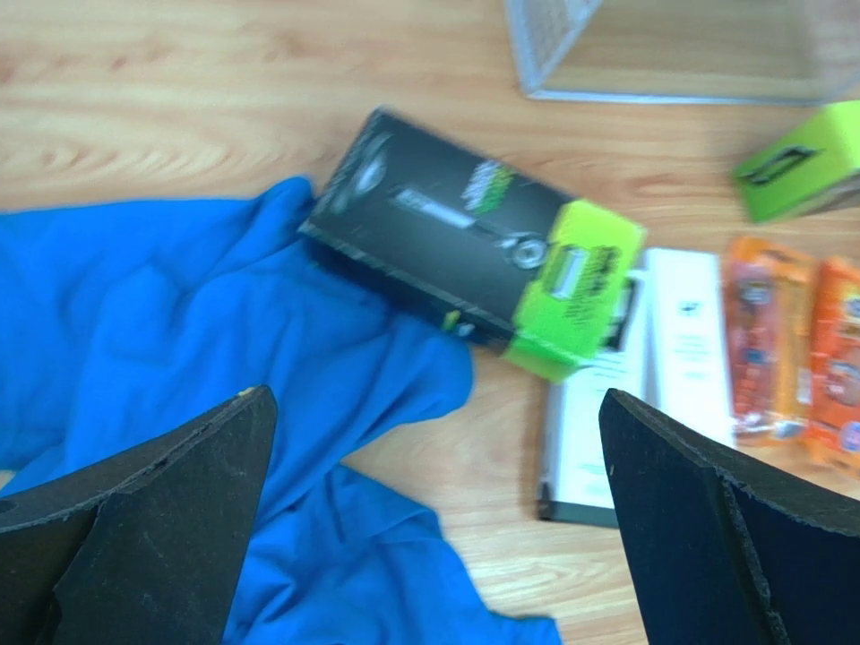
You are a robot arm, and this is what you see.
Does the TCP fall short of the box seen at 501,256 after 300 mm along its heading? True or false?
false
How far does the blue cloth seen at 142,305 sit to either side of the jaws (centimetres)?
left by 17.2 cm
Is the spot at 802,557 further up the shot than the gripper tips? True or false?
false
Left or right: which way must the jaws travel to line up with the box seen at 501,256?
right
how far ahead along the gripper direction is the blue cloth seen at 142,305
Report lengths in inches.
5.6 in
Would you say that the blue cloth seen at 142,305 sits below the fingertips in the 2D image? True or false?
false
